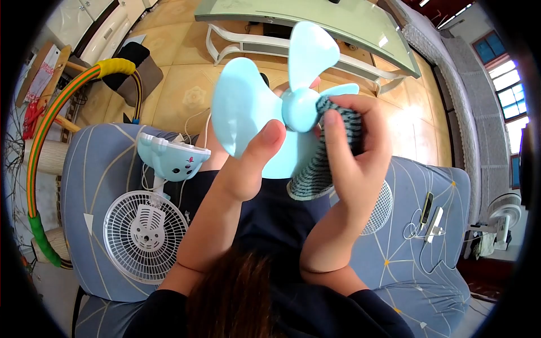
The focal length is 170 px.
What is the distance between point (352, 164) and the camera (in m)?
0.139

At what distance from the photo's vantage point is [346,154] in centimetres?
13.9

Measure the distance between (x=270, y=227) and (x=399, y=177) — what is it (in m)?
0.515

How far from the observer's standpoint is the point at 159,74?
2.475 ft

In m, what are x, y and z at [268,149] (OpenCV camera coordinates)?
(0.001, -0.012, 0.111)

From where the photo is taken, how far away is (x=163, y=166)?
275 millimetres

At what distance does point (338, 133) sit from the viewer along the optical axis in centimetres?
13.8

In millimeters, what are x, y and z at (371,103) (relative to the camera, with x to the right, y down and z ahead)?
(90, -56, 124)

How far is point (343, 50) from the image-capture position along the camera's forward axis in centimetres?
77.1

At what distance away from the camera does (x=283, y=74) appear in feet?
3.099

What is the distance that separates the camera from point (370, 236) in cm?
48.9

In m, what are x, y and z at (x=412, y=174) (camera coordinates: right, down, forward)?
(0.589, 0.031, 0.524)

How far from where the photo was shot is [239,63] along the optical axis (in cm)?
10.8
